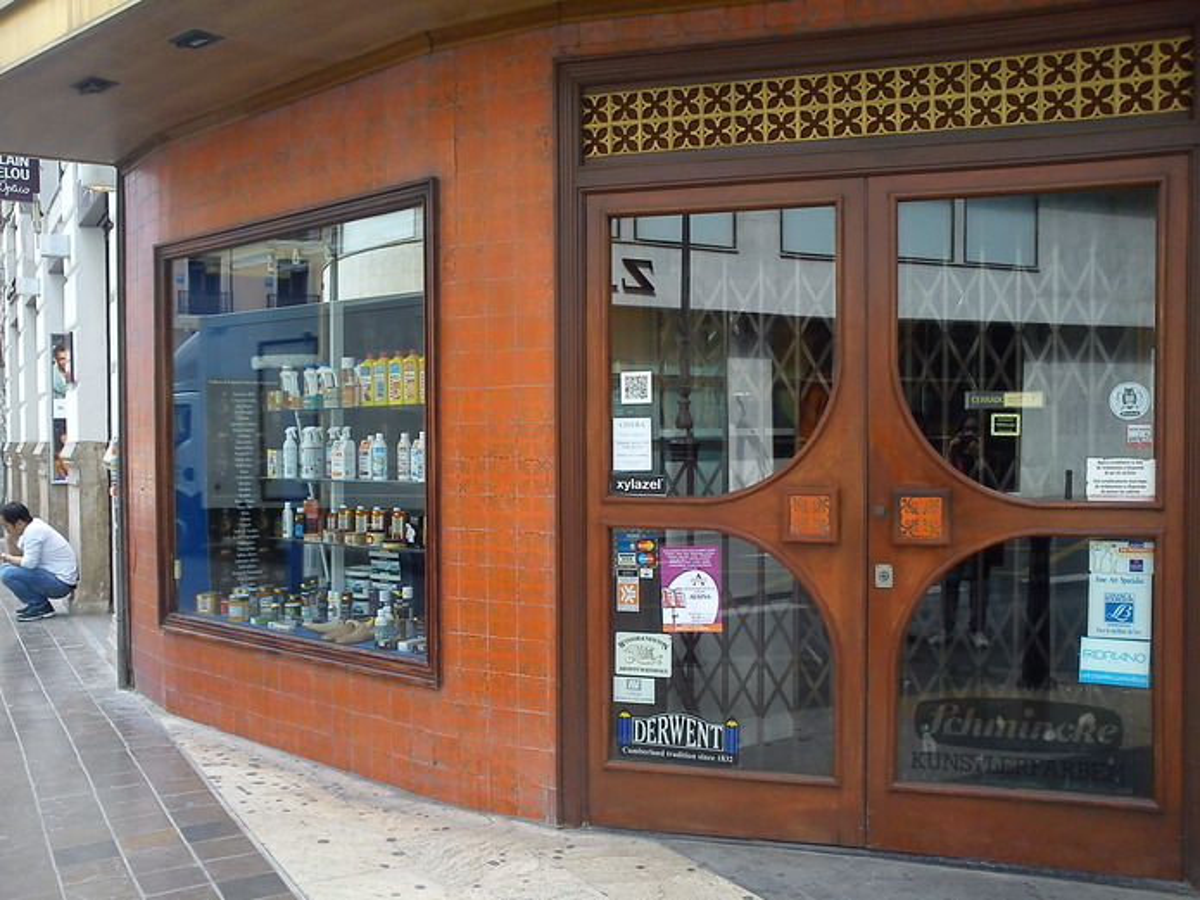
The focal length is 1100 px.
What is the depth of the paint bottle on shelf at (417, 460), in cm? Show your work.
Endpoints: (419, 432), (419, 482)
Real span ~ 26.0 cm
Span in the image = 482 - 432 = 50 px
Depth = focal length * real span / span in the image = 1100 * 26.0 / 50 = 572.0 cm
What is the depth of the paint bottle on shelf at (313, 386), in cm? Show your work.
Endpoints: (312, 363), (312, 409)
Real span ~ 27.5 cm
Span in the image = 409 - 363 = 46 px
Depth = focal length * real span / span in the image = 1100 * 27.5 / 46 = 657.6 cm
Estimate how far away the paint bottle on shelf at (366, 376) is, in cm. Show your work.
Endpoints: (367, 353), (365, 405)
Real span ~ 28.9 cm
Span in the image = sqrt((367 - 365)**2 + (405 - 353)**2) = 52 px
Depth = focal length * real span / span in the image = 1100 * 28.9 / 52 = 611.3 cm
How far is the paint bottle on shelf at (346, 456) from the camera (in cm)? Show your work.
Endpoints: (344, 426), (344, 480)
Real span ~ 30.9 cm
Span in the image = 480 - 426 = 54 px
Depth = focal length * real span / span in the image = 1100 * 30.9 / 54 = 629.4 cm
